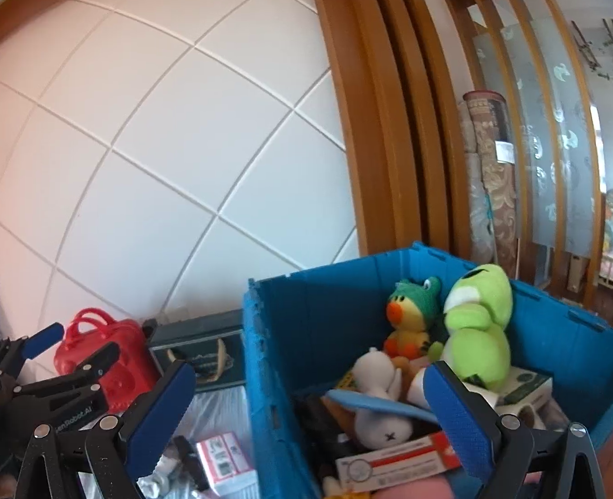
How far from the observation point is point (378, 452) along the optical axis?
8.13 inches

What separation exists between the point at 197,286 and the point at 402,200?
704 millimetres

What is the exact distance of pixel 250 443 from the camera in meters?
0.470

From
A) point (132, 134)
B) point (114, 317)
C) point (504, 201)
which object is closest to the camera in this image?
point (132, 134)

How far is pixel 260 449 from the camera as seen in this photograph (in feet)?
0.578

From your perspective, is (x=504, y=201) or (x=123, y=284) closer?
(x=123, y=284)

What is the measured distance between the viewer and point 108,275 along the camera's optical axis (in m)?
0.718

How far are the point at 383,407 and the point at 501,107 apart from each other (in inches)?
51.17

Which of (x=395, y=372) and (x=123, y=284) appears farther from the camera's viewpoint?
(x=123, y=284)

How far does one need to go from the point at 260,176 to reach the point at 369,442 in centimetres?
77.2

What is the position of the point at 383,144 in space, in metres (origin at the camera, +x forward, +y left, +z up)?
(0.836, -0.244, 0.342)

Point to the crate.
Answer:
[279,379]

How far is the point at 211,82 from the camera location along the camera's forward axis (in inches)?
28.84

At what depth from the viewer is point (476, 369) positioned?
0.247 meters

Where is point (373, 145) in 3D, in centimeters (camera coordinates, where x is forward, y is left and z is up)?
(82.6, -20.8, 33.3)

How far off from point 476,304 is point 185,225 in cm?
76.9

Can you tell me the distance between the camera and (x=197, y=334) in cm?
62.4

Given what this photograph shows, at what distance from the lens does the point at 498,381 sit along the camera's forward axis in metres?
0.243
